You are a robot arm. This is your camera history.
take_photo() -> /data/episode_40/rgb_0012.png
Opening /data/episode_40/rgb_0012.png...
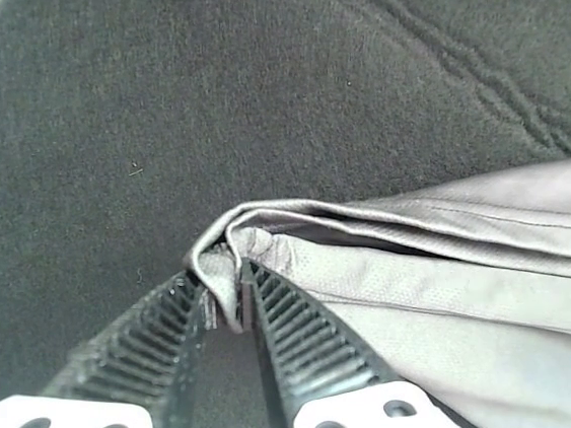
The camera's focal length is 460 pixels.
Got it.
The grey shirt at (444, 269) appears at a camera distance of 189mm.
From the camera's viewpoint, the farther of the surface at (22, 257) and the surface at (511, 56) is the surface at (22, 257).
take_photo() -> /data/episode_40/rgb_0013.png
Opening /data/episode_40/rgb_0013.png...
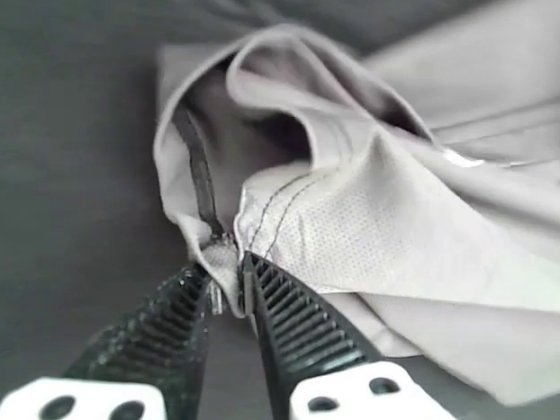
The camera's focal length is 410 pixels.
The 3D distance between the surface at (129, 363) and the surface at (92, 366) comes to 7mm.
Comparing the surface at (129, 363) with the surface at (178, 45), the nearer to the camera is the surface at (129, 363).
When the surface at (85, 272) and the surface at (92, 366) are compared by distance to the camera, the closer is the surface at (92, 366).
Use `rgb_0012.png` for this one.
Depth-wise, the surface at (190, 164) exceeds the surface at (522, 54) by 32mm.
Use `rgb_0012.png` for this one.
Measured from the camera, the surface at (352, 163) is 215mm away.
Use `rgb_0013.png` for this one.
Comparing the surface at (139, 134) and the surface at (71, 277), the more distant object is the surface at (71, 277).
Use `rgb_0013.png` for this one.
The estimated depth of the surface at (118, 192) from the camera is 151mm.
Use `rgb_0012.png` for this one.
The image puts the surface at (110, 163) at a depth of 241mm.
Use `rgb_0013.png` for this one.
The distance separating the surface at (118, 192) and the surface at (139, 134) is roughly 24mm.
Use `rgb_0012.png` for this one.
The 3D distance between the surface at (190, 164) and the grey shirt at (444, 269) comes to 130mm.
